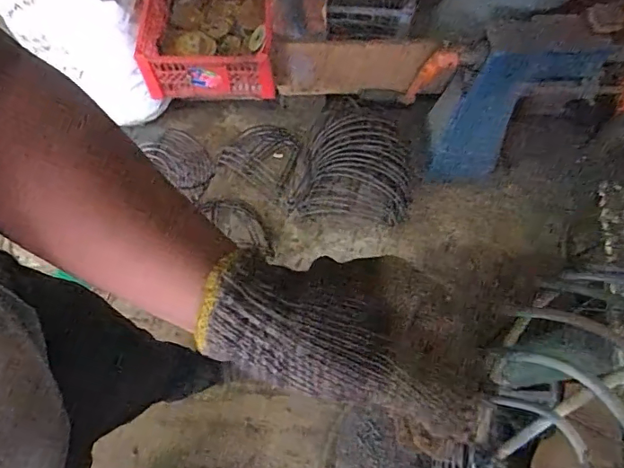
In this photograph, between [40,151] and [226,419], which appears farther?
[226,419]

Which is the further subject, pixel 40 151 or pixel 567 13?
pixel 567 13

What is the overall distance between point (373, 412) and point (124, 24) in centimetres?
106.7

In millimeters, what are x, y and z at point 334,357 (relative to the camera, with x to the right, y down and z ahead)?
(10, 57, 229)

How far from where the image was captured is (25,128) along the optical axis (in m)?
0.262

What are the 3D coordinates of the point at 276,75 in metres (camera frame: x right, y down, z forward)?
(-0.088, -0.397, 1.261)

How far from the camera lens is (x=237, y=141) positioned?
133.1 cm

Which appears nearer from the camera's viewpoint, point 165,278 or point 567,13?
point 165,278

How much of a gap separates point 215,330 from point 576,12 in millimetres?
1085

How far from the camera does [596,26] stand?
98.4cm

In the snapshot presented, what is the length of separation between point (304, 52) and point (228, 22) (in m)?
0.284

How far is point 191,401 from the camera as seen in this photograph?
112.1 cm

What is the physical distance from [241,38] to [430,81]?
49.5 centimetres

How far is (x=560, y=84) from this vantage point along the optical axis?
3.403ft

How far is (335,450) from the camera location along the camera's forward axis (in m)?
1.091

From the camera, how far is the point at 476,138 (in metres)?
1.216

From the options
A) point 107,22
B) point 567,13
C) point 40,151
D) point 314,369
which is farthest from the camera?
point 107,22

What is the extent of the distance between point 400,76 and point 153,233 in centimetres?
107.7

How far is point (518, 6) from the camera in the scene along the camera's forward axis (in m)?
1.056

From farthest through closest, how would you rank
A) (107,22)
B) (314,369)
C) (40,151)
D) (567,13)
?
(107,22)
(567,13)
(40,151)
(314,369)

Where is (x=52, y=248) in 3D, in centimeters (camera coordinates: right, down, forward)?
(-14.6, 0.8, 28.0)

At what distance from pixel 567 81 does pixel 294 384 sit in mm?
1022

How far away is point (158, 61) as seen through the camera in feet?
3.766
